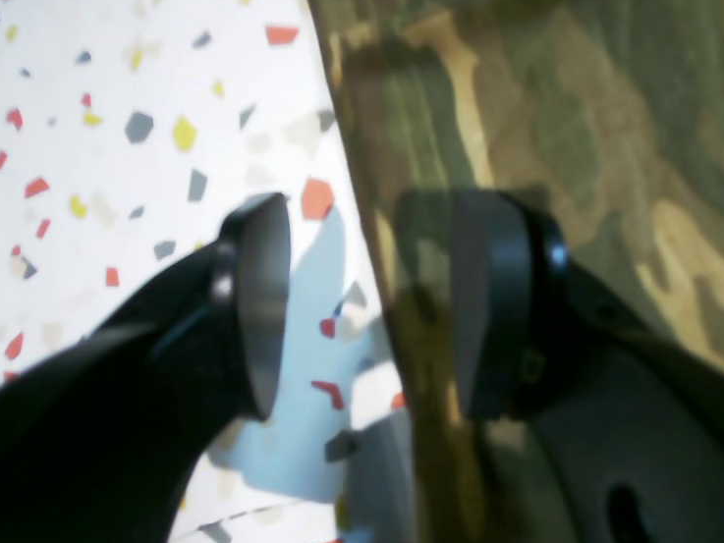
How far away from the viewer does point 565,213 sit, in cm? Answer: 12.5 centimetres
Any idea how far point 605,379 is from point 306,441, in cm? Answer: 10.2 centimetres
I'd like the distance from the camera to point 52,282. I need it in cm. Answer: 21.3 centimetres
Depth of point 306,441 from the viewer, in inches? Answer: 6.1 inches
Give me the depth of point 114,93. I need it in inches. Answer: 8.2 inches
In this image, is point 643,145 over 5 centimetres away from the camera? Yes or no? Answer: yes
